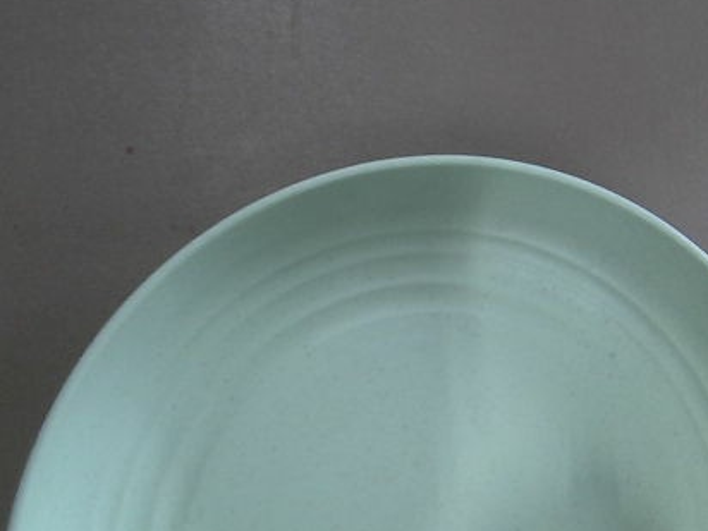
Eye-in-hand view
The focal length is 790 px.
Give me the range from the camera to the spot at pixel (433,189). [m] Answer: around 0.225m
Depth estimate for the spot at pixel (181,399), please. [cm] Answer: around 21.2cm
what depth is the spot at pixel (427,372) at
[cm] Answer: around 23.6cm
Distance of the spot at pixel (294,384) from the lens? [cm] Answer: around 22.6cm
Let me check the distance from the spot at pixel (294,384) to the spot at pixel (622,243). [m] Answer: around 0.105m
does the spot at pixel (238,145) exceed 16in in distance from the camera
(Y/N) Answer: N
